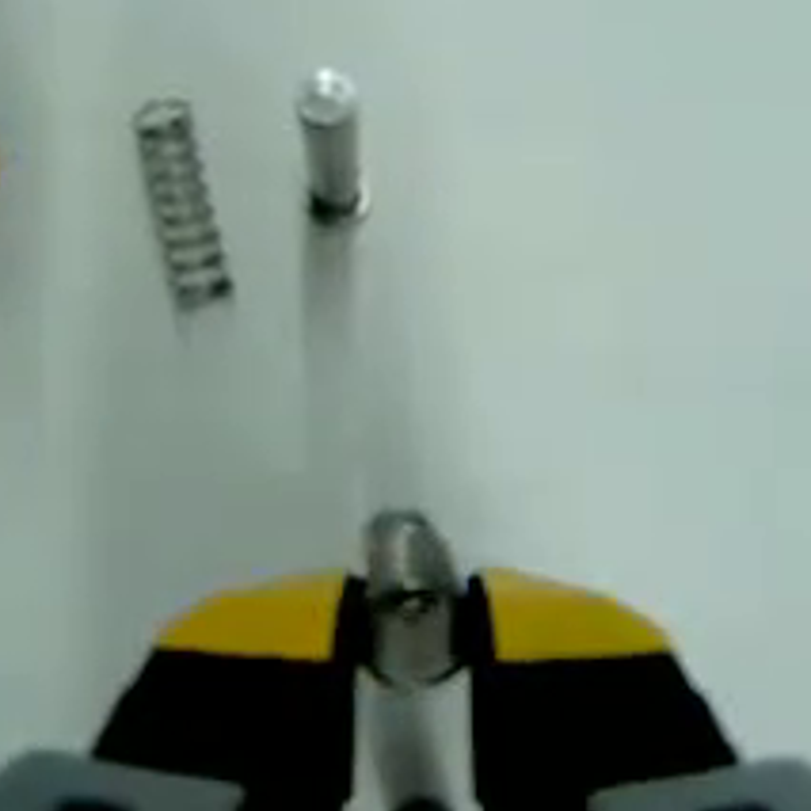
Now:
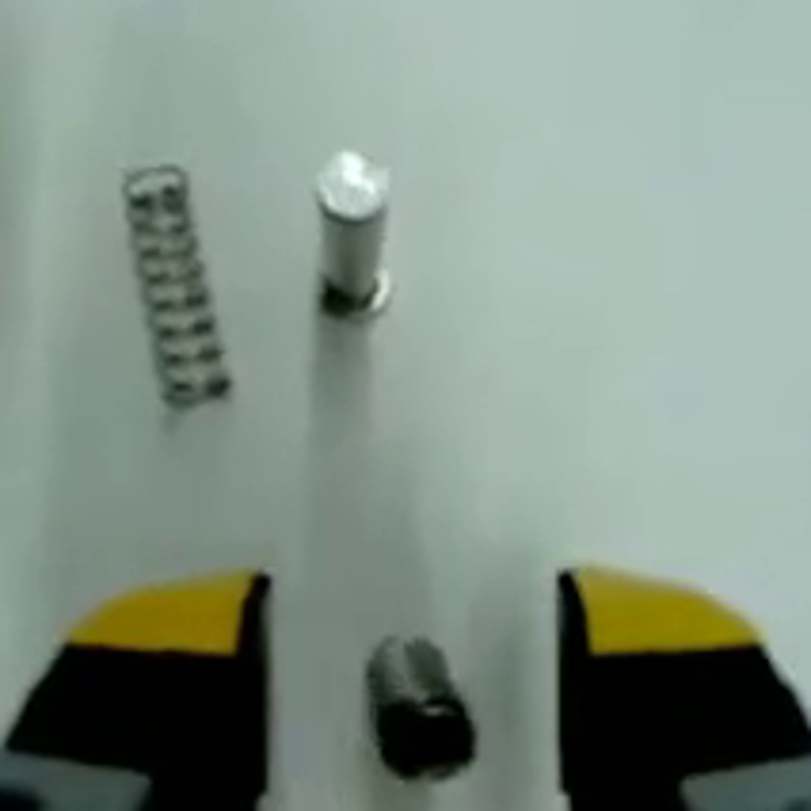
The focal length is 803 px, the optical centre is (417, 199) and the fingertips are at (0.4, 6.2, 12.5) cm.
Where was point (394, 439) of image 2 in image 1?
[381, 336]
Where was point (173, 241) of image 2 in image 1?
[180, 166]
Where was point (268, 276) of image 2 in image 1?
[263, 190]
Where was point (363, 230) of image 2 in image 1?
[340, 137]
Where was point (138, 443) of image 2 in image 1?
[154, 350]
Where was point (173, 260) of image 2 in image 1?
[180, 182]
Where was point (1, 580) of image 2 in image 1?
[44, 519]
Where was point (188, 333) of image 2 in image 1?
[194, 243]
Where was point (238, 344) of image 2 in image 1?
[237, 250]
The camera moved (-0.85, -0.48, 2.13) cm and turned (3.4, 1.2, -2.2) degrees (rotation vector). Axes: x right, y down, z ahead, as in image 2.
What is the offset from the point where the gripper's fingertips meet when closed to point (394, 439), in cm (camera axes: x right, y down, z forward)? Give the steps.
Match in image 1: (381, 336)
Lens distortion: too large to triangulate
Depth by eye ~ 16.7 cm
Right of the camera ~ -0.5 cm
Down from the camera ~ 5.2 cm
From the fingertips = (right, down, depth) - fingertips = (-0.5, 5.2, 16.7) - (0.4, 6.2, 12.5) = (-0.9, -1.0, 4.2) cm
If I closed now, would that point be between the fingertips? no
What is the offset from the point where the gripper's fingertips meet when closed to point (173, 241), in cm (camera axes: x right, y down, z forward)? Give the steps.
Match in image 1: (180, 166)
Lens distortion: too large to triangulate
Depth by eye ~ 17.1 cm
Right of the camera ~ -5.4 cm
Down from the camera ~ 0.9 cm
From the fingertips = (right, down, depth) - fingertips = (-5.4, 0.9, 17.1) - (0.4, 6.2, 12.5) = (-5.8, -5.3, 4.6) cm
If I closed now, would that point be between the fingertips? no
